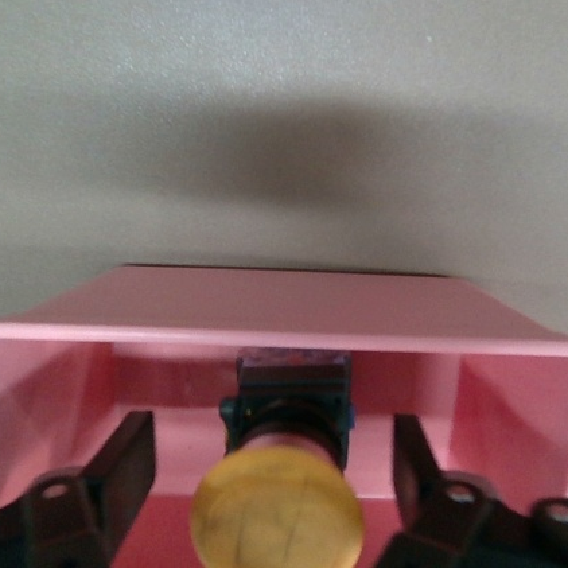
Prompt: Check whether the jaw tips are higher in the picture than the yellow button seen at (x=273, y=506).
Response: yes

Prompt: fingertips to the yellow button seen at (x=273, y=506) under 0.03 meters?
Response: no

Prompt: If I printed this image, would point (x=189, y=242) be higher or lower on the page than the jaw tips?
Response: higher

